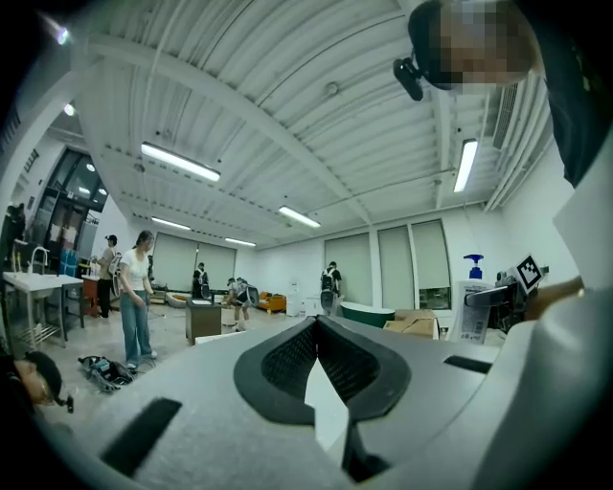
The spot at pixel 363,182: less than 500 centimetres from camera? Yes.
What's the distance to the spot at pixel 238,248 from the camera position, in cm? Approx. 565.8 centimetres.
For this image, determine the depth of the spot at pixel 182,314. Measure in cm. Approx. 310.6 centimetres.
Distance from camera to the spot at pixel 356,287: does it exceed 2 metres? Yes.
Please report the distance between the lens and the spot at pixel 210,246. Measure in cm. Approx. 511.2 centimetres.
